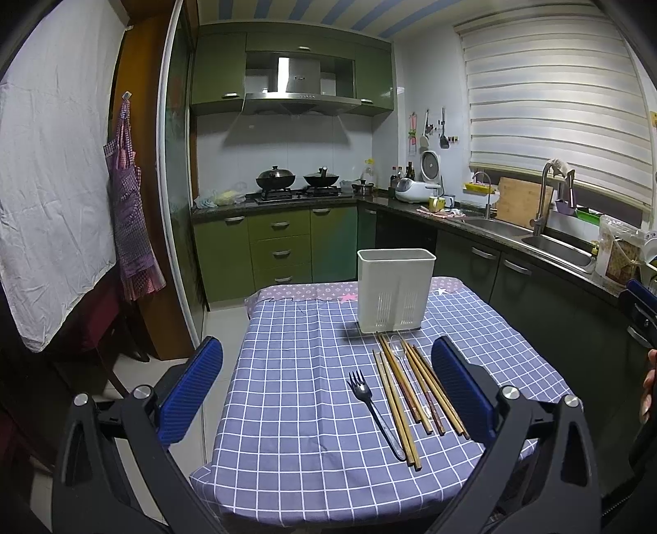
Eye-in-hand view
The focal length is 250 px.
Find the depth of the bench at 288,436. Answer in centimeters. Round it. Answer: 28 centimeters
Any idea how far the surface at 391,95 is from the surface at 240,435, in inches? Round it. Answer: 101 inches
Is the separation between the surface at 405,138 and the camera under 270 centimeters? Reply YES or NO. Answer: YES
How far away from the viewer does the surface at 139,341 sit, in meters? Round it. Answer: 1.28 meters
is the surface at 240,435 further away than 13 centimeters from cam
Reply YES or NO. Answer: YES
